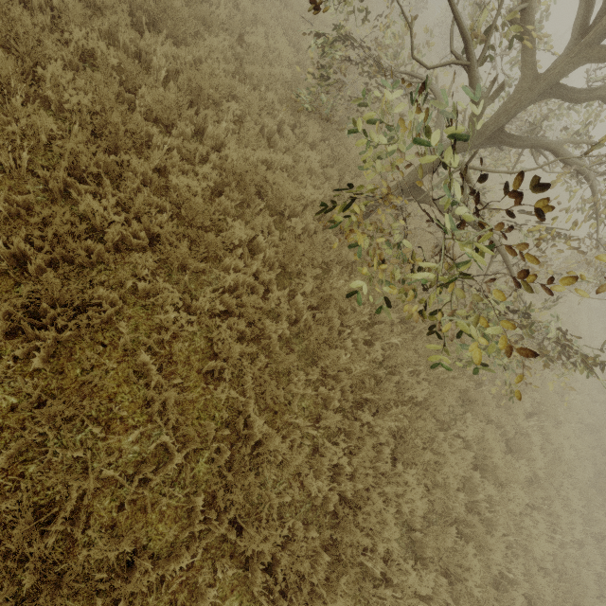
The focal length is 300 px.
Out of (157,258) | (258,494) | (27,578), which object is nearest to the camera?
(27,578)

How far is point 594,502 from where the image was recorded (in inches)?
302

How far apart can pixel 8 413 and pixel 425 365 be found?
636 cm

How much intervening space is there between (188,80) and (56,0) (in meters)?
2.08

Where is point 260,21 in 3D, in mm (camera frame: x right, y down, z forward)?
(-1086, -7260, 7809)

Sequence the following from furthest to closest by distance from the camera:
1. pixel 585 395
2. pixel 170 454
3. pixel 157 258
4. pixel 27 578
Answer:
pixel 585 395
pixel 157 258
pixel 170 454
pixel 27 578

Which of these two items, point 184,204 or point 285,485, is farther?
point 184,204

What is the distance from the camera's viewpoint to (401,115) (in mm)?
6945

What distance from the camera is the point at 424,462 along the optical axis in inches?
197

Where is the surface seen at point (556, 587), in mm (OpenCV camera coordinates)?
(4963, 5576, 5938)

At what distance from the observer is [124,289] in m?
4.05

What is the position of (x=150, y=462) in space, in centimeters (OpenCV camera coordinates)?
(-182, 189, 360)

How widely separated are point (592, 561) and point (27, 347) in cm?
1139

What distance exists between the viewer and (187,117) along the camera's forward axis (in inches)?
221

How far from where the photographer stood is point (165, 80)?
226 inches

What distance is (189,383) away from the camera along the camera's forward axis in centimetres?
383

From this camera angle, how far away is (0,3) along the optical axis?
175 inches

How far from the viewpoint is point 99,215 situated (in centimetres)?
392

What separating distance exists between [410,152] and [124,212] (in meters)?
8.80

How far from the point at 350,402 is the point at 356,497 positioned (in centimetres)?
137

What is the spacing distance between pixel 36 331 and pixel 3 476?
1393 millimetres

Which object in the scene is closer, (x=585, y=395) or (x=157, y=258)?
(x=157, y=258)

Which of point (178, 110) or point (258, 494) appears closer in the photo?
point (258, 494)
